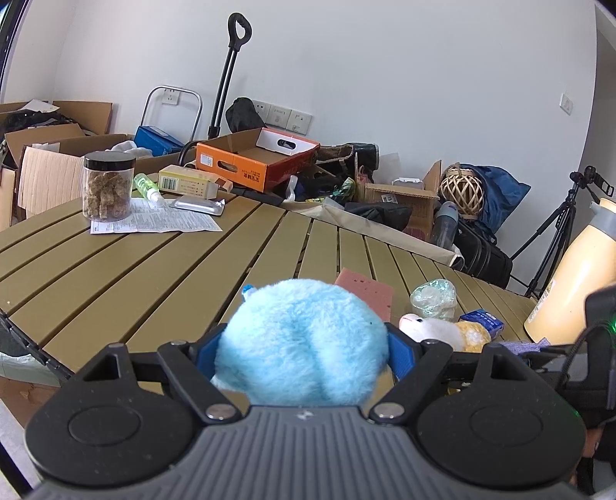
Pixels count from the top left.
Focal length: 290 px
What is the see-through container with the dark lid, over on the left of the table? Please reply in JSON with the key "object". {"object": "jar"}
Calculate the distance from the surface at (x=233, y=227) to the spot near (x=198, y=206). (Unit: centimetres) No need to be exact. 8
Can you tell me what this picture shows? A black gripper holds a fluffy light-blue object in front of a slatted table with assorted items on it, with boxes, bags and a tripod in the background against a white wall.
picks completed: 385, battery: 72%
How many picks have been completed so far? 385 picks have been completed.
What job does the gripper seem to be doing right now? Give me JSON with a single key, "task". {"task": "holding a fluffy light-blue object at a table with assorted items on it"}
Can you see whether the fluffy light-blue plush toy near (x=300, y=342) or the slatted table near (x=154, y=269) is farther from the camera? slatted table
